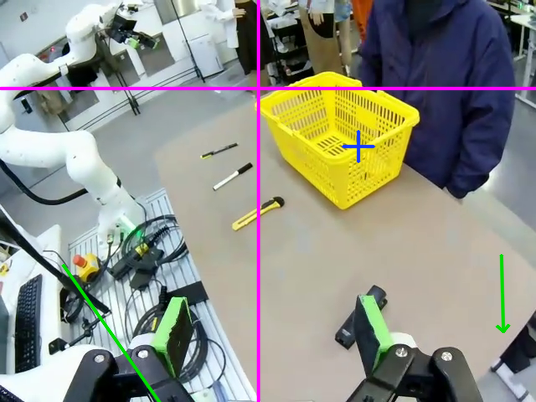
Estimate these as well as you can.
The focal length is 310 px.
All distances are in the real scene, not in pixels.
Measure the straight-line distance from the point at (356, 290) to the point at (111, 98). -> Around 420 cm
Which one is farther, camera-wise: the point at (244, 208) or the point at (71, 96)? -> The point at (71, 96)
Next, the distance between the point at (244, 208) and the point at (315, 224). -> Around 22 cm
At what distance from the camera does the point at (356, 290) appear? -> Around 55 cm
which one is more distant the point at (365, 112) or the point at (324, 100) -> The point at (324, 100)
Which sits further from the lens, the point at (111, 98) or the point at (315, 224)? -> The point at (111, 98)
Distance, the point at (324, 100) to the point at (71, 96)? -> Around 386 cm
